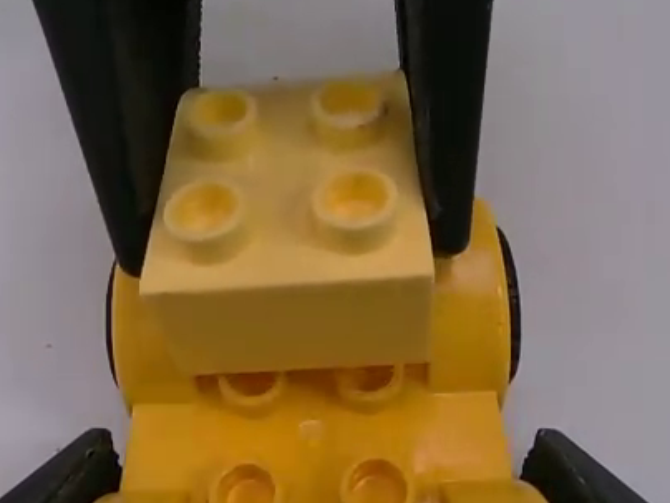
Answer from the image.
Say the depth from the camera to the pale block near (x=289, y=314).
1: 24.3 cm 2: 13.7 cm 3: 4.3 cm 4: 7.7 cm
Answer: 4: 7.7 cm
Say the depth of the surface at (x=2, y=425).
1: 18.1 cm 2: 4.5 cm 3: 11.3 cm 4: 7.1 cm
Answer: 3: 11.3 cm
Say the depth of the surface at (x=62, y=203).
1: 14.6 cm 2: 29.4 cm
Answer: 1: 14.6 cm
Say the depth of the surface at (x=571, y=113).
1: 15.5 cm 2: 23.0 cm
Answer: 1: 15.5 cm
